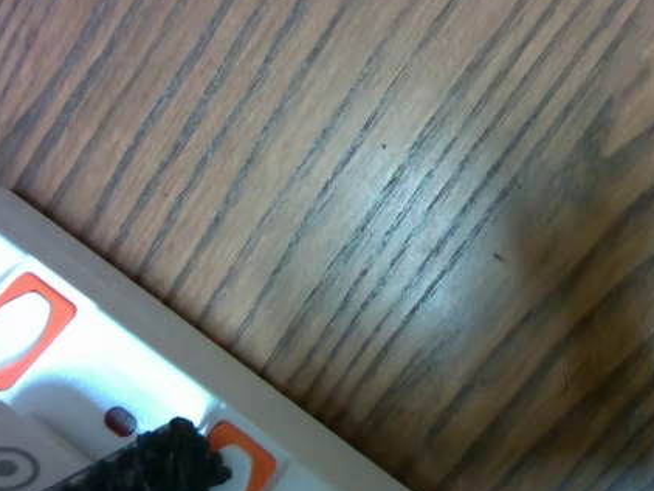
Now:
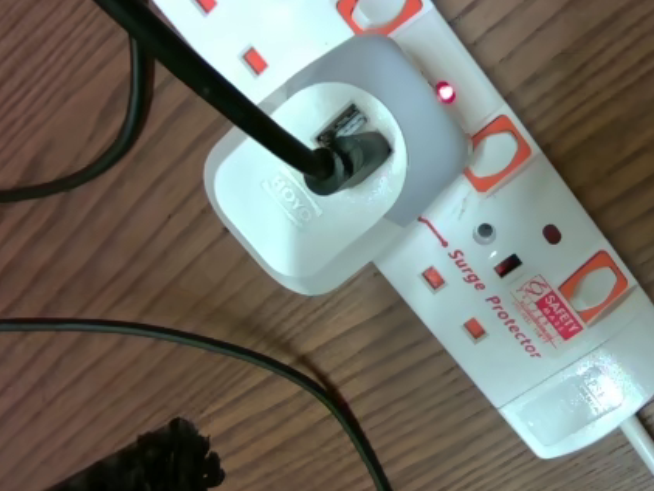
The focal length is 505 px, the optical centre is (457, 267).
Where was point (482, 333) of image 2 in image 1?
out of view
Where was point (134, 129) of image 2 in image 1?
out of view
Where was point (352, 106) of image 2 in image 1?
out of view
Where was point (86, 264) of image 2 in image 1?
out of view
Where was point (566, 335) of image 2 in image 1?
out of view
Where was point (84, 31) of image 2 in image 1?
out of view
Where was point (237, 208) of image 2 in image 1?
out of view
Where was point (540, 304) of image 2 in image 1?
out of view
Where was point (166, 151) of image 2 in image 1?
out of view
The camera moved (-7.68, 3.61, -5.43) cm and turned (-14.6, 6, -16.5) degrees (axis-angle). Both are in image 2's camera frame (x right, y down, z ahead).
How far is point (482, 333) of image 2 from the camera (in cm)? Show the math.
Same point in image 1: out of view, so can't triangulate
Depth by eye ≈ 16.8 cm
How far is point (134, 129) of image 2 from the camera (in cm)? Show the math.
Same point in image 1: out of view, so can't triangulate
Depth by eye ≈ 18.3 cm
